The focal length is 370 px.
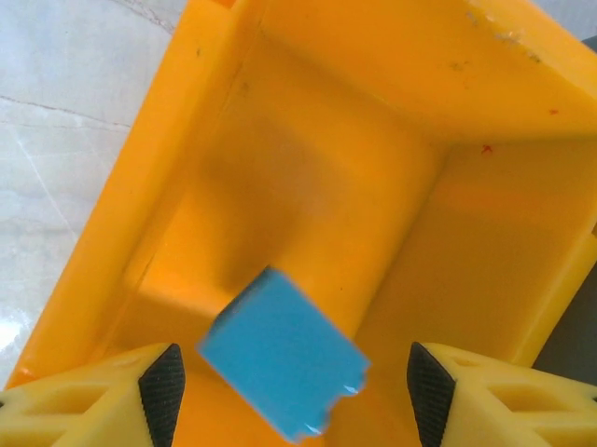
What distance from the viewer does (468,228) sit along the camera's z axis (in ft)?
0.457

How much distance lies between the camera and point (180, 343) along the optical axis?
0.513 ft

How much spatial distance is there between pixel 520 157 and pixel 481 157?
0.061 feet

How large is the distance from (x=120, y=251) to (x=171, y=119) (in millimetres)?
33

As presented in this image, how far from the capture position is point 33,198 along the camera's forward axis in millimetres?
137

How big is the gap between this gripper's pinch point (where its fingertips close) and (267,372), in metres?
0.019

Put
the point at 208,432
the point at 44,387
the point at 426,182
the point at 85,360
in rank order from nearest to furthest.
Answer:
the point at 44,387 → the point at 85,360 → the point at 208,432 → the point at 426,182

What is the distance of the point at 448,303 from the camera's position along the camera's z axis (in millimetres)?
135

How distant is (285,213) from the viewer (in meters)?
0.156

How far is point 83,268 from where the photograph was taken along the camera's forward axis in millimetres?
83

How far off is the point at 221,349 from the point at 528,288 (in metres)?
0.094

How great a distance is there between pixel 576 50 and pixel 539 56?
0.033ft

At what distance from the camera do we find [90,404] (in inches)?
2.73

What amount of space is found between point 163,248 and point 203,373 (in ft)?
0.196

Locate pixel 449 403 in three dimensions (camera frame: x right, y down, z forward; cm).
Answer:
(3.0, 3.5, 7.0)

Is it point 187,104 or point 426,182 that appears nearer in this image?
point 187,104

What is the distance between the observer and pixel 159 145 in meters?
0.082

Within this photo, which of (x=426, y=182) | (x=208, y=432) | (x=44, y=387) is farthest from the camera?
(x=426, y=182)

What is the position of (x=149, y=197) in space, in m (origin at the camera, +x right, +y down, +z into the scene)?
(-0.033, -0.006, 0.084)

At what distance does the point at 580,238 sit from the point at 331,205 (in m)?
0.087

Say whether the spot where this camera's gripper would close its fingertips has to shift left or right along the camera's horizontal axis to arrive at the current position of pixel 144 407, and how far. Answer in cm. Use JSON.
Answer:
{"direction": "left", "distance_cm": 3.0}

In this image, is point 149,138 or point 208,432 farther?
point 208,432

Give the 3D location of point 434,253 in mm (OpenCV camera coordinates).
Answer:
(58, 12, 151)

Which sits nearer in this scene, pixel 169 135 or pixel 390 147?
pixel 169 135

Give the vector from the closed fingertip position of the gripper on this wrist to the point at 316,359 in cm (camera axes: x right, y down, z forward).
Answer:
(0.6, 0.5, 1.6)

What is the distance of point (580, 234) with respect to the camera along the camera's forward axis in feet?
0.332

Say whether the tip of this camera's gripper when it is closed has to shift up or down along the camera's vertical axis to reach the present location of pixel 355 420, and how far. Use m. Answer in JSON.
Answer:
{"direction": "down", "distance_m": 0.050}
